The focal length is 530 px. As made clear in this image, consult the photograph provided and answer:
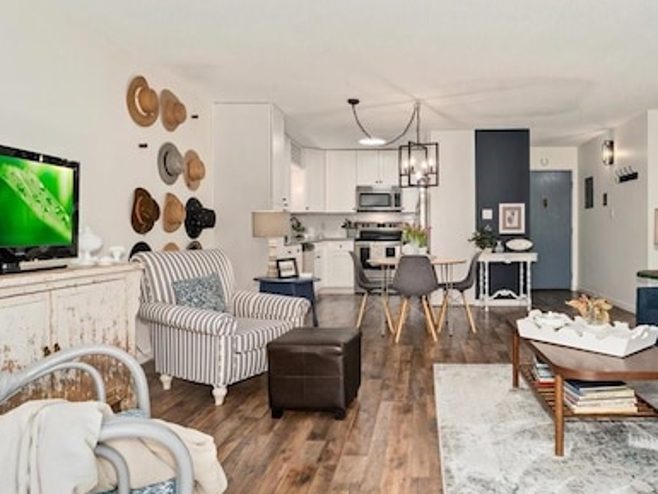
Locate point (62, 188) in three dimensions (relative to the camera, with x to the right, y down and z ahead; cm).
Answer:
(-150, -33, 337)

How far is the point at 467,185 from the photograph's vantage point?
7.33 metres

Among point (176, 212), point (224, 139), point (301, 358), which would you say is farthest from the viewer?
point (224, 139)

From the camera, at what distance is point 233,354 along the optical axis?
140 inches

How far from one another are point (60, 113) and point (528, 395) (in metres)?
3.61

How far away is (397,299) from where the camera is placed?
808 centimetres

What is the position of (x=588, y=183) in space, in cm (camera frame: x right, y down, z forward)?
(422, -103, 811)

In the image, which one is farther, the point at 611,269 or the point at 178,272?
the point at 611,269

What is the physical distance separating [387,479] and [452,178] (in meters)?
5.63

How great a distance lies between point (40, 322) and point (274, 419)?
129cm

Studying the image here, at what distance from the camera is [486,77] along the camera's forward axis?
4.88 metres

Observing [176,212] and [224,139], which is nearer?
[176,212]

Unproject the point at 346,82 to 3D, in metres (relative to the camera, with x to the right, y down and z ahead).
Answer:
(0.19, -1.60, 5.24)

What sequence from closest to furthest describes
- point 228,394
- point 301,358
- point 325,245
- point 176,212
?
point 301,358 < point 228,394 < point 176,212 < point 325,245

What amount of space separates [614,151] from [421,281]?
13.0ft

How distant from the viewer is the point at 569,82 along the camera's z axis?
495 centimetres

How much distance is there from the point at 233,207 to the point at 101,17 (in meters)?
2.65

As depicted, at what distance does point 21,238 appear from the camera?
9.92ft

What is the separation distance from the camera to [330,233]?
9.78 meters

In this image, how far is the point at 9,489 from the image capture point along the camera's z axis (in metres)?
1.04

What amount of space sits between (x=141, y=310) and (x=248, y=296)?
2.67ft

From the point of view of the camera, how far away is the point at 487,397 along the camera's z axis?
330 centimetres

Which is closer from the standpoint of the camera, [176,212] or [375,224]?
[176,212]
